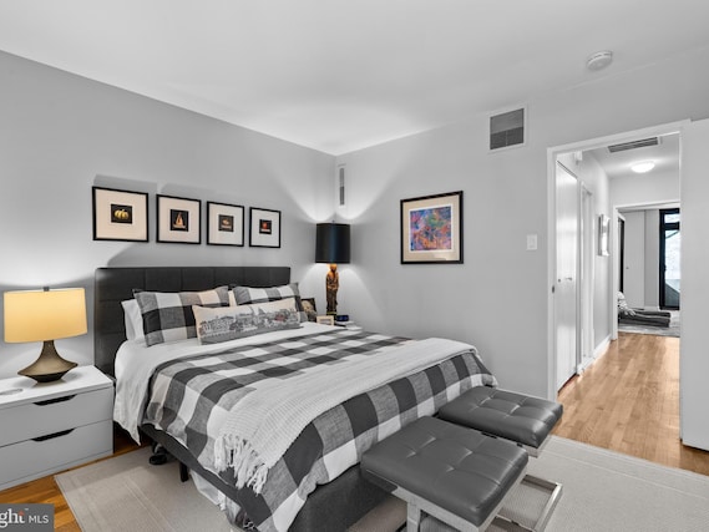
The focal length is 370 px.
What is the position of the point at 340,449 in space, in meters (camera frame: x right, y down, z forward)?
(-0.06, 0.77, 1.58)

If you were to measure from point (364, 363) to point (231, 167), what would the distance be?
259cm

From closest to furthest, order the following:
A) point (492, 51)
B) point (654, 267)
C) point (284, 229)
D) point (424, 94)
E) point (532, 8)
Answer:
point (532, 8) < point (492, 51) < point (424, 94) < point (284, 229) < point (654, 267)

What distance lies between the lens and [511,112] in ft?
10.9

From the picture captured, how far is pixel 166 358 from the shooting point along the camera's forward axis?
7.57 feet

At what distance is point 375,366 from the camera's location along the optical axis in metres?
2.04

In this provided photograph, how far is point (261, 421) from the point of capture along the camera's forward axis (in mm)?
1534

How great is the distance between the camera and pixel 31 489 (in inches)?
84.4

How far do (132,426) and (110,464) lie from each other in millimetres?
384

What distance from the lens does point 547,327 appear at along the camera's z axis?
3119 mm

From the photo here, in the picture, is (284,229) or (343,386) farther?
(284,229)

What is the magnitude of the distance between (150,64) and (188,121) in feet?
2.39

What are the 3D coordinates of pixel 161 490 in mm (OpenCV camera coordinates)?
(-1065, 1241, 2104)

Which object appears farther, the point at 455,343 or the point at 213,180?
the point at 213,180

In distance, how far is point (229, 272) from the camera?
11.8 feet

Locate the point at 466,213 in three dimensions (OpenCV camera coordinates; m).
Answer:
(1.11, -0.52, 3.66)

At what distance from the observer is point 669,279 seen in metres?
8.29

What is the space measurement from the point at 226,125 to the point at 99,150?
3.79 ft

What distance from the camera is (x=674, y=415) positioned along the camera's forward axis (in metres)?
2.95

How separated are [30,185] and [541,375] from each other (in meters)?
4.15

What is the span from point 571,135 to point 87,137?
378cm

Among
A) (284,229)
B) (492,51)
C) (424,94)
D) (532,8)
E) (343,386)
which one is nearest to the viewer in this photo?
(343,386)

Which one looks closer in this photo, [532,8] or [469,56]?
[532,8]
